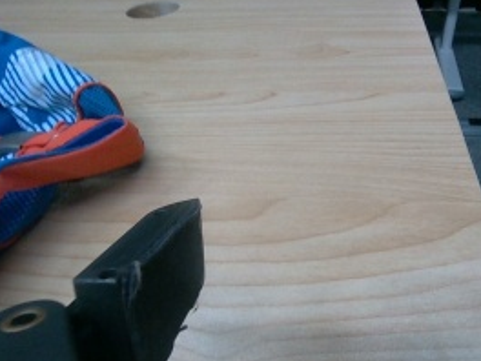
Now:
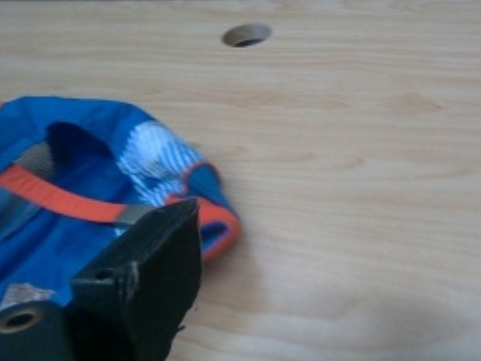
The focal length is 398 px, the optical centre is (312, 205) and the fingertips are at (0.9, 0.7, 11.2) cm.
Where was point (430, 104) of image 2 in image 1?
[340, 50]
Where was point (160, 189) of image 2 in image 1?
[49, 123]
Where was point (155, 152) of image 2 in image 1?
[40, 73]
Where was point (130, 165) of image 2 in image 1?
[10, 94]
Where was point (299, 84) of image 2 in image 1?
[208, 43]
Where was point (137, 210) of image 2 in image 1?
[18, 137]
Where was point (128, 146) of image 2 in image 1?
[7, 72]
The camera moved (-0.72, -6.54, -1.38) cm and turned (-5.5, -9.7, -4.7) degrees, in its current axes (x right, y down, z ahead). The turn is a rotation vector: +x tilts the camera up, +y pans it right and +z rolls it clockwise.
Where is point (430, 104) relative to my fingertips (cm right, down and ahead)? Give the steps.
In image 1: (340, 50)
Lens distortion: small
Corrected for the turn = (340, 50) rotated by (5.5, 9.7, 4.7) degrees = (427, 4)
Shift in y = 4 - 104 = -100 px
Pixels from centre = 4 - 205 = -201 px
Depth = (focal length · move down - pixels from centre · move ahead) / shift = (398 · (-6.54) - (-201) · (-1.38)) / (-100) = (-2602.92 - 277.38) / (-100) = -2880.3 / (-100) = 28.8 cm
Right of the camera = (x - centre x) · depth / focal length = (430 - 312) · 28.8 / 398 = 8.5 cm
Down from the camera = (y - centre y) · depth / focal length = (104 - 205) · 28.8 / 398 = -7.3 cm
From the fingertips = (right, down, depth) - fingertips = (8.5, -7.3, 28.8) - (0.9, 0.7, 11.2) = (7.6, -8.0, 17.6) cm
Is that point where the fingertips would close? no
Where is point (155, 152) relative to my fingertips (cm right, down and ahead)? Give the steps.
In image 1: (40, 73)
Lens distortion: small
Corrected for the turn = (40, 73) rotated by (5.5, 9.7, 4.7) degrees = (134, 25)
Shift in y = 25 - 152 = -127 px
Pixels from centre = 25 - 205 = -180 px
Depth = (focal length · move down - pixels from centre · move ahead) / shift = (398 · (-6.54) - (-180) · (-1.38)) / (-127) = (-2602.92 - 248.4) / (-127) = -2851.32 / (-127) = 22.5 cm
Right of the camera = (x - centre x) · depth / focal length = (155 - 312) · 22.5 / 398 = -8.9 cm
Down from the camera = (y - centre y) · depth / focal length = (152 - 205) · 22.5 / 398 = -3.0 cm
From the fingertips = (right, down, depth) - fingertips = (-8.9, -3.0, 22.5) - (0.9, 0.7, 11.2) = (-9.8, -3.7, 11.3) cm
Is that point where the fingertips would close? no
